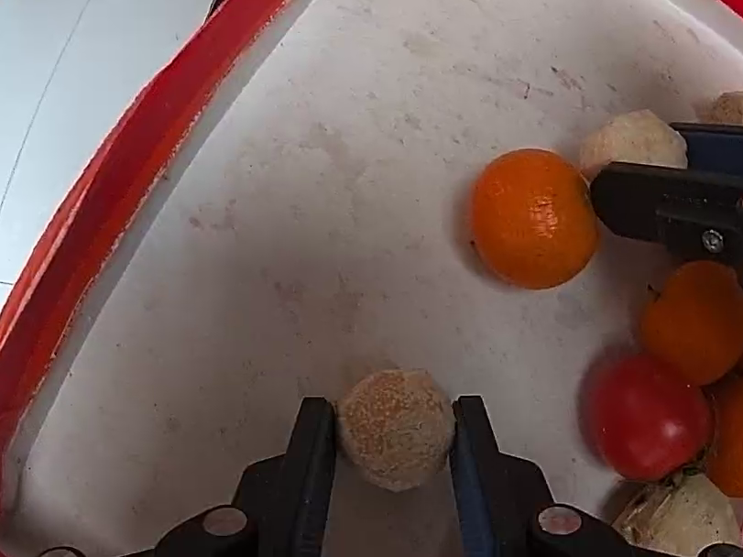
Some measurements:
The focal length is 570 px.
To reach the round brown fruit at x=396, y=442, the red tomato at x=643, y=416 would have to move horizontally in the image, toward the left.
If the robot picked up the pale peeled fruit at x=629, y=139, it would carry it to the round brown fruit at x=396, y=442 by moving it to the left in the frame.
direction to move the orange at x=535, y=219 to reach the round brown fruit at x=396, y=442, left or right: left
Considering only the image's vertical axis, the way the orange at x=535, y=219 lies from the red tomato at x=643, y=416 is up.
